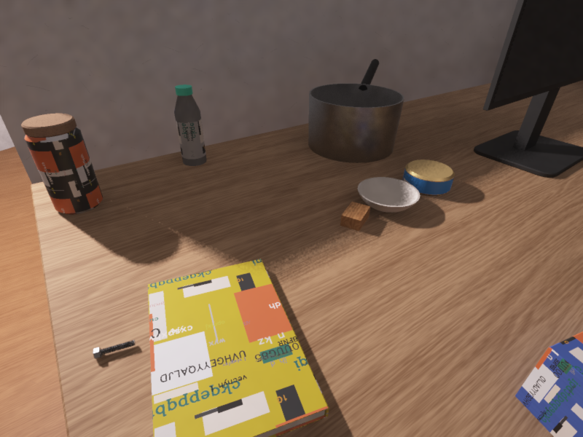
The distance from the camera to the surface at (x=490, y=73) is 158.3cm.
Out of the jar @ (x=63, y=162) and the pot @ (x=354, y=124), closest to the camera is the jar.
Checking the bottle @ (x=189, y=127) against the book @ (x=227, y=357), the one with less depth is the book.
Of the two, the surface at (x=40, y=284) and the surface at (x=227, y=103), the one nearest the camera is the surface at (x=227, y=103).
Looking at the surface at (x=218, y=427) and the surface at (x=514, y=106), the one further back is the surface at (x=514, y=106).
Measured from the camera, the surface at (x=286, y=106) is 102.8cm away.
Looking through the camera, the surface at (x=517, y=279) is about 43.6cm away.
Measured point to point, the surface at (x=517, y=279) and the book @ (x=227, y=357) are 36.7cm apart.
